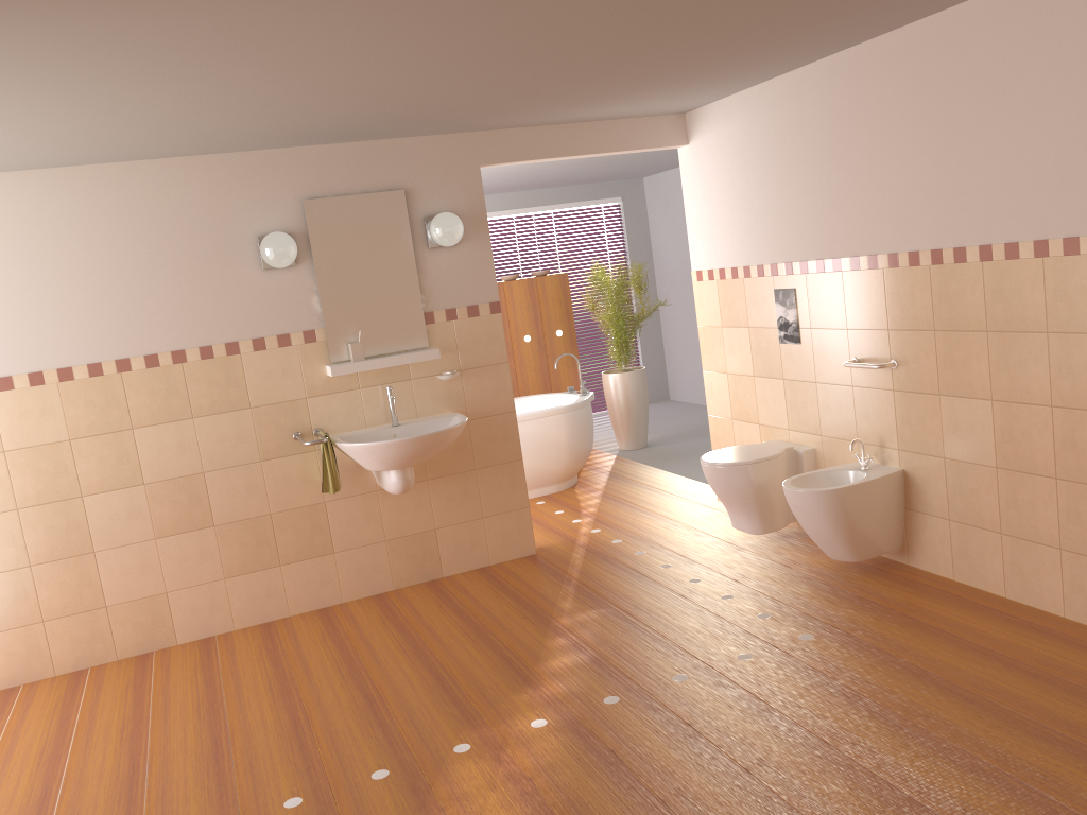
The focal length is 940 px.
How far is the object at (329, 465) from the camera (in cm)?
454.7
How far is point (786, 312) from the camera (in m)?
4.721
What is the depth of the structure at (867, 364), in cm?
418.2
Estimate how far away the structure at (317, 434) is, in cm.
451.3
